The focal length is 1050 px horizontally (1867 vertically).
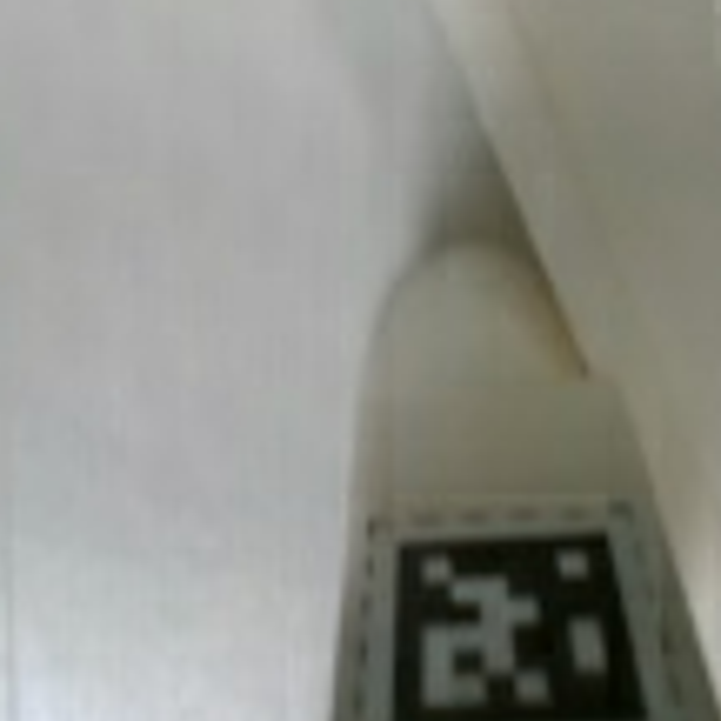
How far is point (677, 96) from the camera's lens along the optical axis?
0.115 m

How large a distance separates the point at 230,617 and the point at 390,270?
0.130ft

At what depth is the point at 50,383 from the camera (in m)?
0.154

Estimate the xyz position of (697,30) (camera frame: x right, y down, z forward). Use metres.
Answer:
(0.037, -0.021, 0.114)

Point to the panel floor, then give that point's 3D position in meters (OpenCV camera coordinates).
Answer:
[36, 243], at (-0.044, -0.009, 0.149)

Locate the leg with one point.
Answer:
(530, 630)

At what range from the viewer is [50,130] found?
14.6 centimetres

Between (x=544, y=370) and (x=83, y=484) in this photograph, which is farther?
(x=83, y=484)

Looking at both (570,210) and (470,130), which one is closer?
(570,210)

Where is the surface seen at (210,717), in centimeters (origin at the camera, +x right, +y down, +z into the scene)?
(-2.3, 3.1, 16.5)

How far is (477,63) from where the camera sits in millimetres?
115

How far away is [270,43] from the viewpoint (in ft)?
0.466

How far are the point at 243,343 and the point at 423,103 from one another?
3.2 cm

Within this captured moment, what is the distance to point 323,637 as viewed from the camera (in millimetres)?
161

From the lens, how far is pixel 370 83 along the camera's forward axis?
0.143 meters

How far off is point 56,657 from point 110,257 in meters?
0.037

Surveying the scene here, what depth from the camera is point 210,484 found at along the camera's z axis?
0.156m

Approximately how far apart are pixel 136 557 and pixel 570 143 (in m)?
0.077

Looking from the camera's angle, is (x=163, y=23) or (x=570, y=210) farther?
(x=163, y=23)
